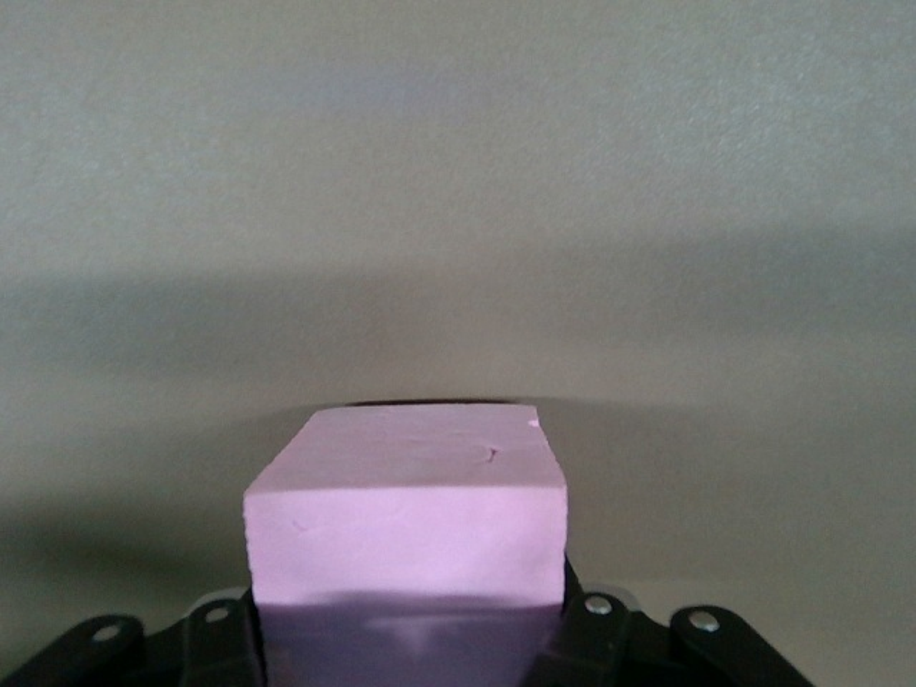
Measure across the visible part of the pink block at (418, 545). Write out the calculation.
Actual size ≈ 6.2 cm
Edges: (248, 545), (564, 545)
Size in the image = 564 - 248 = 316 px
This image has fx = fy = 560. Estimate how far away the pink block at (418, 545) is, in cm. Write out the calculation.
Depth = focal length · actual size / size in the image = 560 · 6.2 / 316 = 11.0 cm
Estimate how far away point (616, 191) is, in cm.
16.2
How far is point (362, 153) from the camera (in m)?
0.16
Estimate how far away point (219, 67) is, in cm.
15.3
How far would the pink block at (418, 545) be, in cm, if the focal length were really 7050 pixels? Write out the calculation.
Depth = focal length · actual size / size in the image = 7050 · 6.2 / 316 = 138.3 cm
